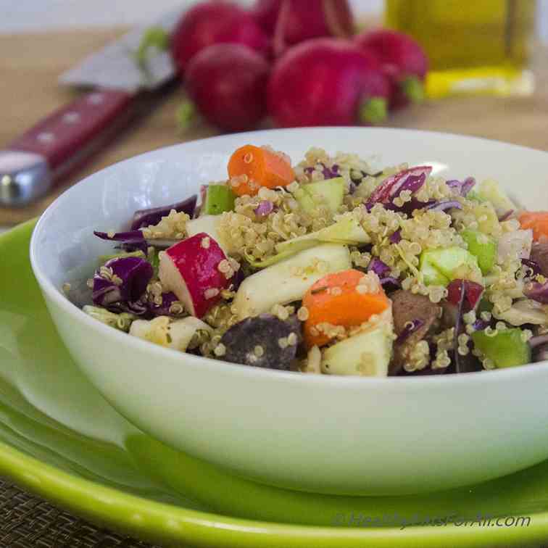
> Could you tell me the width of the radish slice at 194,272 (centimeters)? Answer in JSON.
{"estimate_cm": 1.7}
> So how far away from us is the diced carrot at 341,304 in this picture (centimeters)? Answer in JSON.
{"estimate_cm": 30.8}
